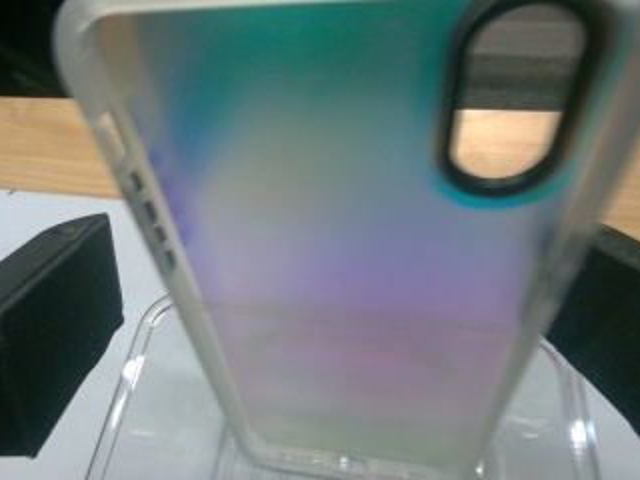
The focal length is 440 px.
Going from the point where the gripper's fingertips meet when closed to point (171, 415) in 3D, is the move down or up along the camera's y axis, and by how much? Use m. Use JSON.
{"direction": "down", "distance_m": 0.058}

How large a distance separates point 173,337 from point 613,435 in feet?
0.525

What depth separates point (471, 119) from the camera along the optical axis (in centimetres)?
24.1

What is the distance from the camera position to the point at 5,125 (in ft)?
1.009

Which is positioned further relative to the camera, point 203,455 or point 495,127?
point 495,127

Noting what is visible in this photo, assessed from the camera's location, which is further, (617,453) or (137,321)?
(137,321)

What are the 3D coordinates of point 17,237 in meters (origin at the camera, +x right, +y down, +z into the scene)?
(-0.161, -0.002, 0.219)

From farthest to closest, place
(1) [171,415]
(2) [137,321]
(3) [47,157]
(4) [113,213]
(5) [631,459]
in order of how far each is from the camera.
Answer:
(3) [47,157], (4) [113,213], (2) [137,321], (1) [171,415], (5) [631,459]

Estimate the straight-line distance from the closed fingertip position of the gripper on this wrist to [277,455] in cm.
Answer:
7.2

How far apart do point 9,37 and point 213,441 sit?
1.473 m

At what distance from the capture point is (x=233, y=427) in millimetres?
142

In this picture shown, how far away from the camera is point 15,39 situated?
1.174 m

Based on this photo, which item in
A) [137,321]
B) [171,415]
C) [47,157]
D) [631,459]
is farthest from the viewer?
[47,157]

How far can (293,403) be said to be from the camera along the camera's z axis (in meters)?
0.109

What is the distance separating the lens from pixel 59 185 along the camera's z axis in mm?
267

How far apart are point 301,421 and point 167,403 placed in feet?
0.234

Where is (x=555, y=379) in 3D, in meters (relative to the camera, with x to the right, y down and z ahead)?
(0.081, 0.048, 0.155)

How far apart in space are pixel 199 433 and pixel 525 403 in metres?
0.115

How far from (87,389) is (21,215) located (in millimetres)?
117

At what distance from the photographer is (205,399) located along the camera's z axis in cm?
16.3

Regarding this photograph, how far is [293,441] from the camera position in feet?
0.445

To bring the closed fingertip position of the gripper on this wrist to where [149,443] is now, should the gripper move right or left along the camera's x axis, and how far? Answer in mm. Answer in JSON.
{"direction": "left", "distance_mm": 64}

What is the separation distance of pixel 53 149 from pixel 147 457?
229 mm

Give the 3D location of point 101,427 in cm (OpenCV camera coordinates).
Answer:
(-8.5, 7.3, 16.2)

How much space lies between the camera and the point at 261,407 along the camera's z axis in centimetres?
11.5

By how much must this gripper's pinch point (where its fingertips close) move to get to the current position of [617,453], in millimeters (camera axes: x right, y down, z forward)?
(92, 58, 29)

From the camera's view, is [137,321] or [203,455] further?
[137,321]
